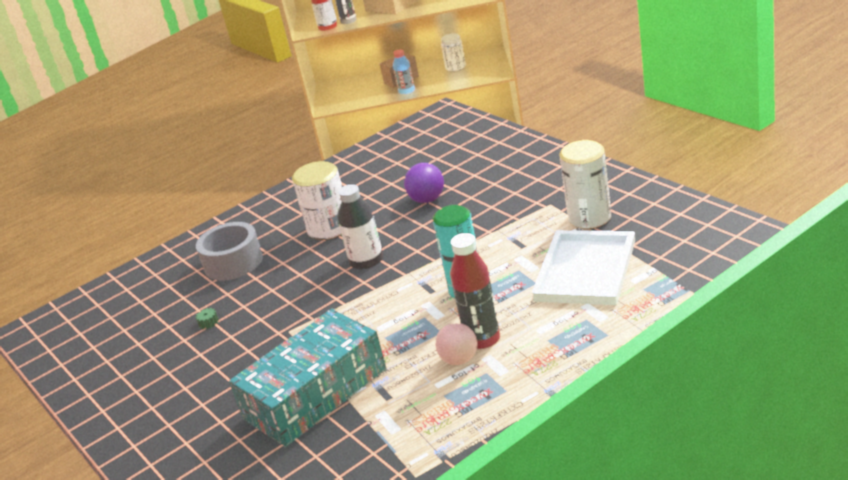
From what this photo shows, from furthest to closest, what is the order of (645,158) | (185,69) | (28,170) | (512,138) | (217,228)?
(185,69)
(28,170)
(645,158)
(512,138)
(217,228)

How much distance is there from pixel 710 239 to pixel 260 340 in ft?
2.192

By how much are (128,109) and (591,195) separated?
3074mm

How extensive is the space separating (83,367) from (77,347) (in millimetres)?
58

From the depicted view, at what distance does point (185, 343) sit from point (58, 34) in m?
3.338

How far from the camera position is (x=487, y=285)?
1.402m

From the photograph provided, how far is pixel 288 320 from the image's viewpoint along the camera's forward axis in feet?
5.199

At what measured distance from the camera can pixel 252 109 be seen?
13.319 feet

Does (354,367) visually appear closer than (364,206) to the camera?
Yes

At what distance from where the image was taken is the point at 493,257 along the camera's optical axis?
162.3 centimetres

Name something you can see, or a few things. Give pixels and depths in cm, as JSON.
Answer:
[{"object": "can", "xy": [319, 199], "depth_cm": 171.1}, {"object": "box", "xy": [308, 376], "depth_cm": 135.5}]

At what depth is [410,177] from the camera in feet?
5.783

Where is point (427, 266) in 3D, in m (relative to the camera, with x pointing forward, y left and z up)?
(1.636, -0.005, -0.040)

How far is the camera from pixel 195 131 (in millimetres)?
3987

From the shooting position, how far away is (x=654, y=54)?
11.223ft

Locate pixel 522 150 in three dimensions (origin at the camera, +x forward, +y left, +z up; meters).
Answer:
(1.888, -0.173, 0.157)

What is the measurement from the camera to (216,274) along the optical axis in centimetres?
170.8

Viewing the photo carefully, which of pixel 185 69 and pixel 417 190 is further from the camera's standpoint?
pixel 185 69
